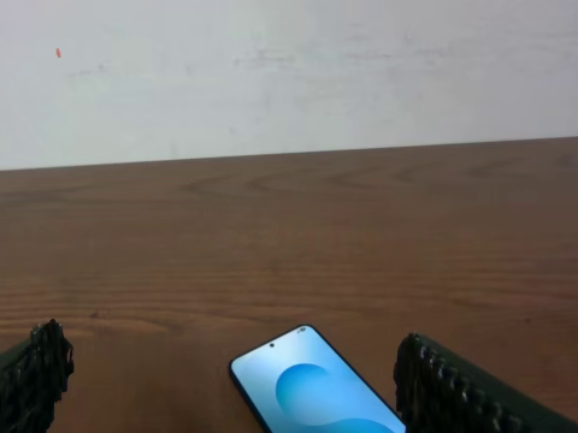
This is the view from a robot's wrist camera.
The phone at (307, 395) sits 0.185m from the gripper's fingertips.
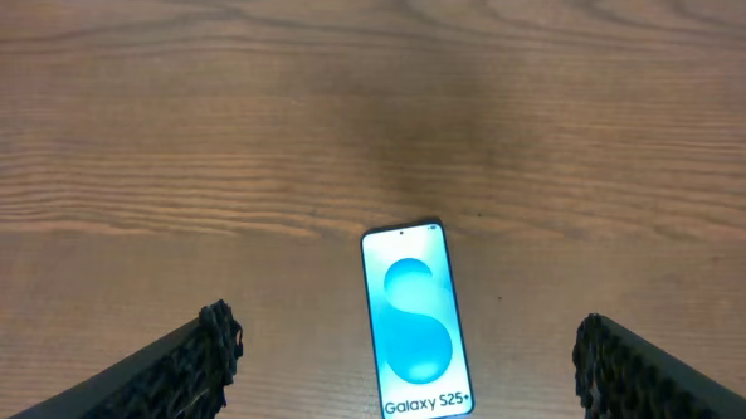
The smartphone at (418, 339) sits 0.258m from the gripper's fingertips.
